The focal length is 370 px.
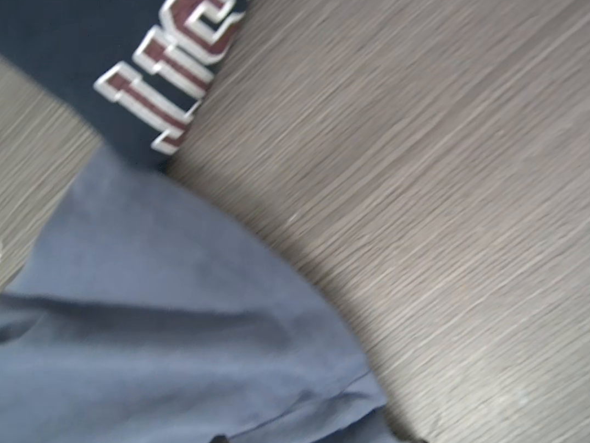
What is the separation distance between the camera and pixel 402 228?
0.564 ft

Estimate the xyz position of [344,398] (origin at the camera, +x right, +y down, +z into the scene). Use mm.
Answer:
(25, 81, 175)

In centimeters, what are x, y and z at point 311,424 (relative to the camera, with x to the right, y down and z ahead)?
(0.9, 9.4, 17.9)

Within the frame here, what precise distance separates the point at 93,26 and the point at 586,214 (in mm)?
230

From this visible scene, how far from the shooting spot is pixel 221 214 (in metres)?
0.19

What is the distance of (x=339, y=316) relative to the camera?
178mm

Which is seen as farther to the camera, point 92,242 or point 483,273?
point 92,242

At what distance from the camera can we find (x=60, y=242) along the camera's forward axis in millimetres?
214

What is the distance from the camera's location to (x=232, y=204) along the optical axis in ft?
0.63

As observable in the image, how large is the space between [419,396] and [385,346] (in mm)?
27

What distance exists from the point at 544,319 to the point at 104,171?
0.23 meters

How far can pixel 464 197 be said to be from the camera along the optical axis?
165 mm

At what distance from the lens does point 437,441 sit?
166 millimetres

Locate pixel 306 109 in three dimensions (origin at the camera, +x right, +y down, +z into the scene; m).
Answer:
(0.006, -0.050, 0.184)

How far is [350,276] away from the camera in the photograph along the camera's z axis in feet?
0.58

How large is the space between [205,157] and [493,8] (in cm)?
15.2

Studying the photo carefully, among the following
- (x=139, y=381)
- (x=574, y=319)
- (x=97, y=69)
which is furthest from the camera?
(x=139, y=381)

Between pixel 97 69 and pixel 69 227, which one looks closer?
pixel 97 69

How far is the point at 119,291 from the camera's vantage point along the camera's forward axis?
0.676ft

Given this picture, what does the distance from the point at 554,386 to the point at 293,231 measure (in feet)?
0.46

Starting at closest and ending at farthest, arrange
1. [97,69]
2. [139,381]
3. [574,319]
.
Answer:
[574,319]
[97,69]
[139,381]

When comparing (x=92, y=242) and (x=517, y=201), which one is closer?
(x=517, y=201)

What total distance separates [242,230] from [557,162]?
0.15 m
